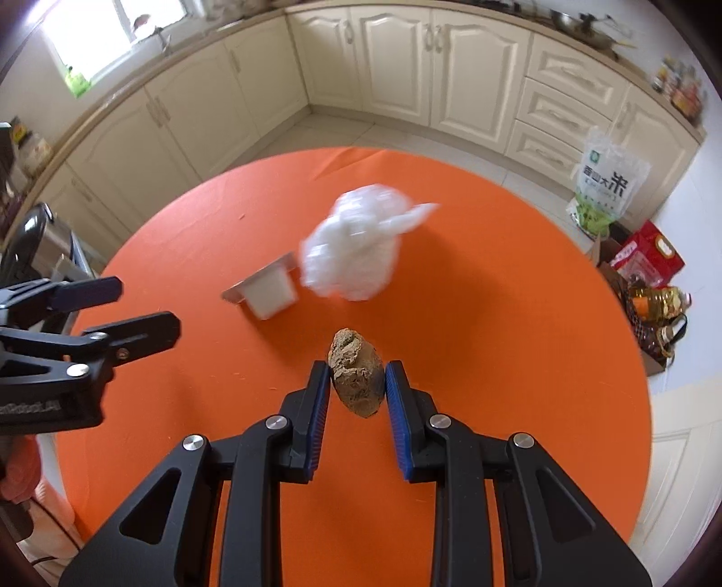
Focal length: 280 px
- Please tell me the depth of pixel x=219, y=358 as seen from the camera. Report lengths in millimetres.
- Close to 160 mm.
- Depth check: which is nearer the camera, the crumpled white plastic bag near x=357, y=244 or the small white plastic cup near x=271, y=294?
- The closer one is the crumpled white plastic bag.
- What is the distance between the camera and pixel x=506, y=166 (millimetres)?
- 1132 mm or so.
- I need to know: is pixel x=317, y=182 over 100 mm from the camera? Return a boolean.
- true
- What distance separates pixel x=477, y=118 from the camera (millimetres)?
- About 1025 mm.
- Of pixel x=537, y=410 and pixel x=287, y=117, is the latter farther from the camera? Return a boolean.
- true
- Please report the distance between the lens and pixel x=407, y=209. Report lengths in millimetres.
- About 150 mm from the camera.
